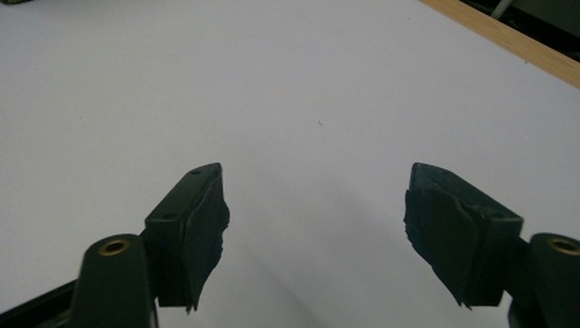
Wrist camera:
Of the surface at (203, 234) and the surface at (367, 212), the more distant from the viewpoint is the surface at (367, 212).
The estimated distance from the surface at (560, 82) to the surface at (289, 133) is 28cm.
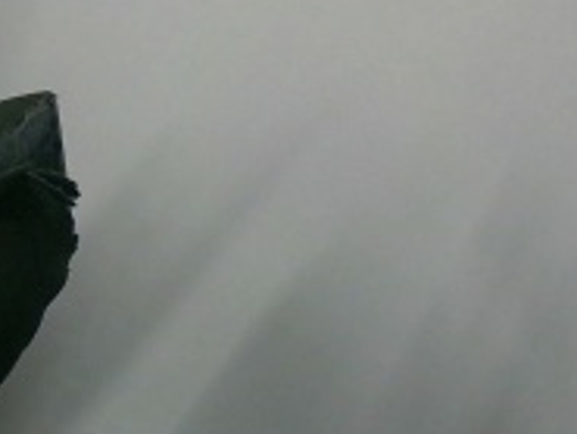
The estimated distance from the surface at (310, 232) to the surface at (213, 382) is 4cm.
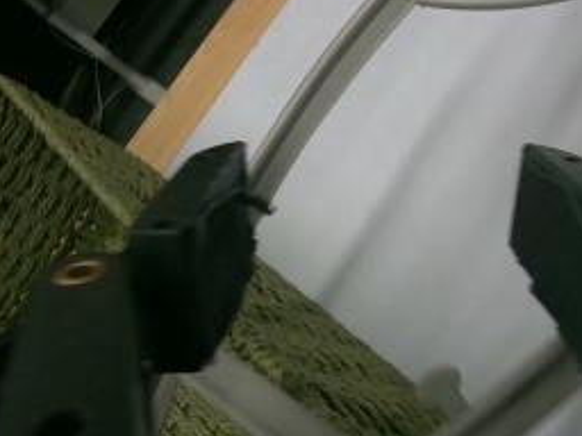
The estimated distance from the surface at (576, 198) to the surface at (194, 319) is 7cm.
